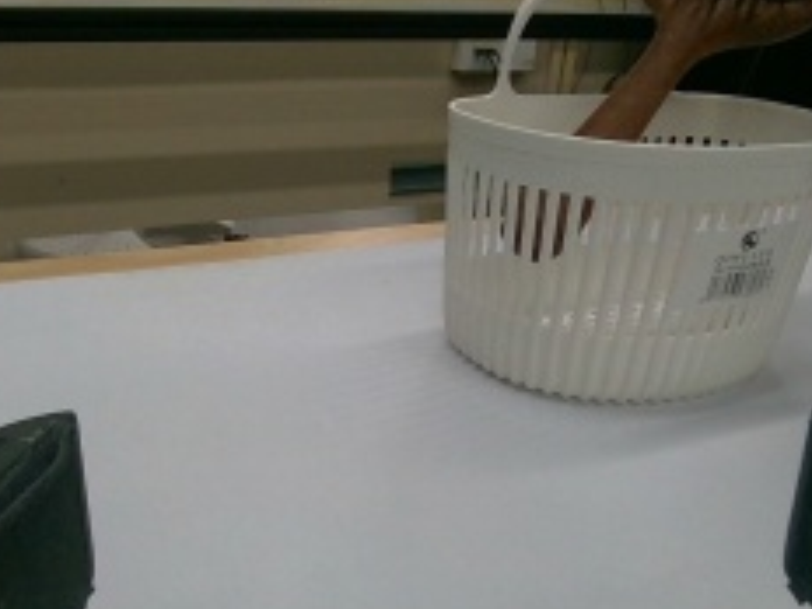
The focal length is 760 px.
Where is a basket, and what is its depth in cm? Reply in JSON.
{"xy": [628, 246], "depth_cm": 26.3}
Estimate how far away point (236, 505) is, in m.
0.239
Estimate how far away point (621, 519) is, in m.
0.238
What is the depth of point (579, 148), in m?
0.252
